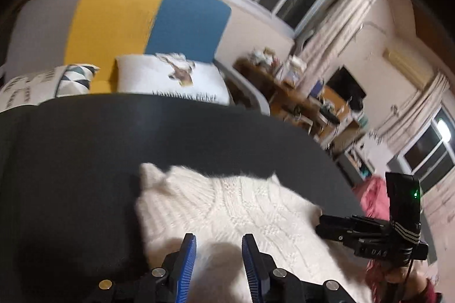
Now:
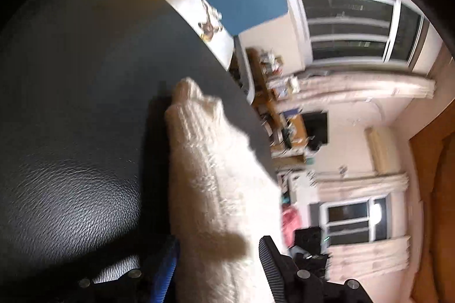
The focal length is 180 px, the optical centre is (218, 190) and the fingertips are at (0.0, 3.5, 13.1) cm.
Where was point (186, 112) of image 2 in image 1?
[145, 206]
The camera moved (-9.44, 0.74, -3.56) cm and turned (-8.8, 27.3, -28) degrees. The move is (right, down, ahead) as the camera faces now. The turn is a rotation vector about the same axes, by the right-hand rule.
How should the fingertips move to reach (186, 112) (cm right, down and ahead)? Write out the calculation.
In image 1: (145, 206)
Lens distortion: small
Corrected for the turn = (145, 206) rotated by (8.8, -27.3, 28) degrees = (20, 100)
Disparity in x = 20 - 186 = -166 px
Pixels from centre = 20 - 218 = -198 px
Depth = (focal length * move right - pixels from centre * move ahead) / disparity = (180 * (-9.44) - (-198) * (-3.56)) / (-166) = (-1699.2 - 704.88) / (-166) = -2404.08 / (-166) = 14.5 cm
Right of the camera ≈ -2.8 cm
Down from the camera ≈ -6.8 cm
From the fingertips = (right, down, depth) - fingertips = (-2.8, -6.8, 14.5) - (0.0, 3.5, 13.1) = (-2.8, -10.3, 1.4) cm
Between the fingers? no
